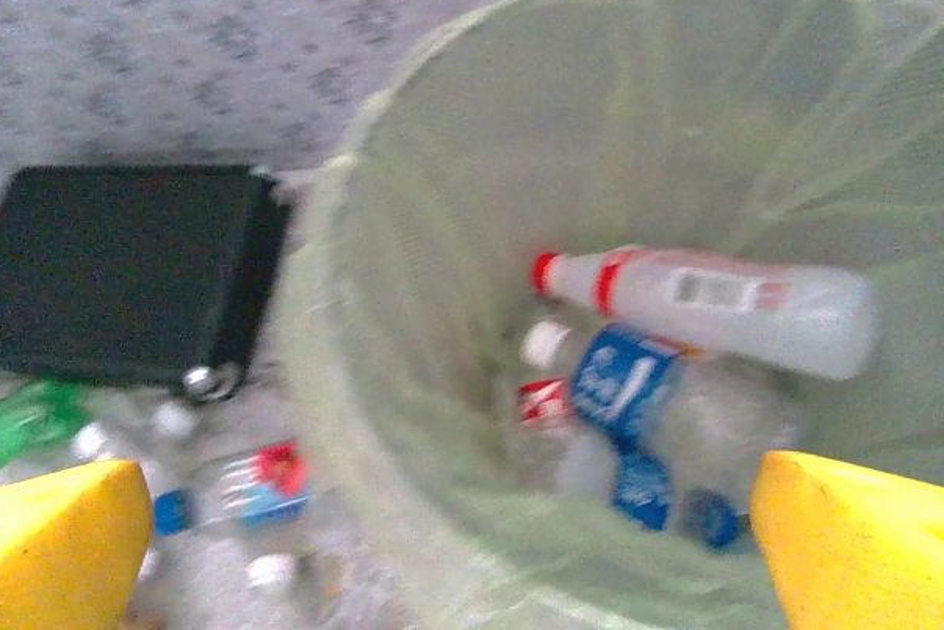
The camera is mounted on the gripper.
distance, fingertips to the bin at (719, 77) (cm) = 28
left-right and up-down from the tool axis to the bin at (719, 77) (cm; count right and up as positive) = 14, 2
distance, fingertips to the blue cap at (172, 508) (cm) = 44
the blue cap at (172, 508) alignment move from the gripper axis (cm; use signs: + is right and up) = -20, -29
